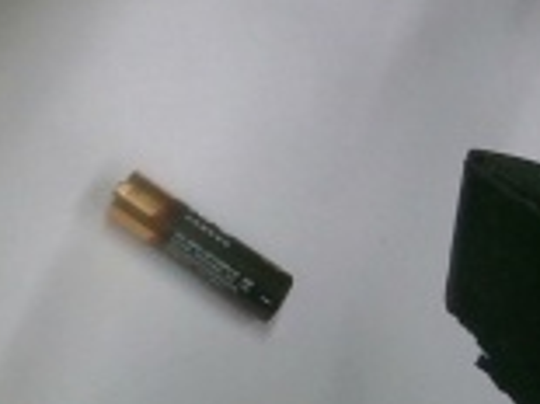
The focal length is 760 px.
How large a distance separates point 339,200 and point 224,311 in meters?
0.05

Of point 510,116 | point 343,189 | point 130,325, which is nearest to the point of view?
point 130,325

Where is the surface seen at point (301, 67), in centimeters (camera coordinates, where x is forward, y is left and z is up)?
(24.3, -0.9, 4.2)

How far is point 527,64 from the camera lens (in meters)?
0.28

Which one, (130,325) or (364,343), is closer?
(130,325)

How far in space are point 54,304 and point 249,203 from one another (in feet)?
0.21

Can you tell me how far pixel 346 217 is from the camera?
0.23m

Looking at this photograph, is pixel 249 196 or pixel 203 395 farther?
pixel 249 196

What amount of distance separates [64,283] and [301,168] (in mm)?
79

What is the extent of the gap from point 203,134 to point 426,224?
7.1 cm

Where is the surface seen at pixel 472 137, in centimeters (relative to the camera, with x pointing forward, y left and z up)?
(25.7, -6.2, 2.1)

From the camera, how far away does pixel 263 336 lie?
0.20 m

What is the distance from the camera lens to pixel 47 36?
0.21 metres

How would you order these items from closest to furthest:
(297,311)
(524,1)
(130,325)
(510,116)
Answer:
(130,325) → (297,311) → (510,116) → (524,1)

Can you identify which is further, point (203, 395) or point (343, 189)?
point (343, 189)

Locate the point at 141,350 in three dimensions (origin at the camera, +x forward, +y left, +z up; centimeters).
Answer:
(18.7, 3.2, -3.7)

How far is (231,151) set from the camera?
220 millimetres

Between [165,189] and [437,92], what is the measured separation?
10.2 centimetres

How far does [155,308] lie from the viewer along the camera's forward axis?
0.633ft

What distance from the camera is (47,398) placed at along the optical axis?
6.83 inches

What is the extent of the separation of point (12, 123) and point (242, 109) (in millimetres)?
69

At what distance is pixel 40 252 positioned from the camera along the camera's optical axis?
0.19 m

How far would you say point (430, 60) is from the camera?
0.26m
